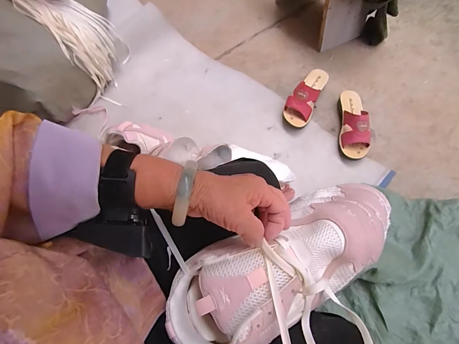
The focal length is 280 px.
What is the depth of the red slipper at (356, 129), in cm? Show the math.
Edge pixels: (353, 91), (355, 159)
True span across the view: about 20.4 cm
Span in the image = sqrt((355 - 353)^2 + (159 - 91)^2) = 68 px
Distance = focal length * true span / span in the image = 280 * 20.4 / 68 = 84.0 cm
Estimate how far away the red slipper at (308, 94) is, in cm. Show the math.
Edge pixels: (317, 68), (291, 125)
True span across the view: about 19.5 cm
Span in the image = sqrt((317 - 291)^2 + (125 - 68)^2) = 63 px
Distance = focal length * true span / span in the image = 280 * 19.5 / 63 = 86.7 cm
